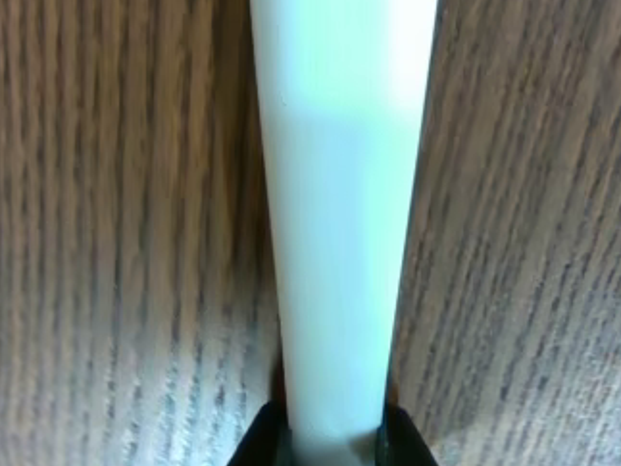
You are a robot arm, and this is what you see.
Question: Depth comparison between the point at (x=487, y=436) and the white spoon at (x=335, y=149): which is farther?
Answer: The point at (x=487, y=436).

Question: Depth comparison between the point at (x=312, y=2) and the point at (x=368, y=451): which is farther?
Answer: The point at (x=368, y=451).

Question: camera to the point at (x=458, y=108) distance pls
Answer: About 0.076 m.

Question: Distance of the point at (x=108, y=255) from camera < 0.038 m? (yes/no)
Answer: No.

